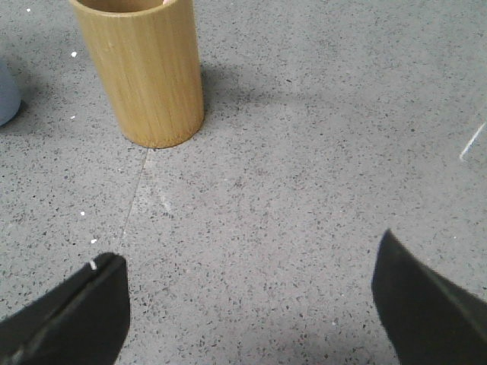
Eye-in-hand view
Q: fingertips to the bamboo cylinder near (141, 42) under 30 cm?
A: yes
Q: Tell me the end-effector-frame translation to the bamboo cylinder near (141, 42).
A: 6.9 cm left, 6.5 cm up, 16.0 cm forward
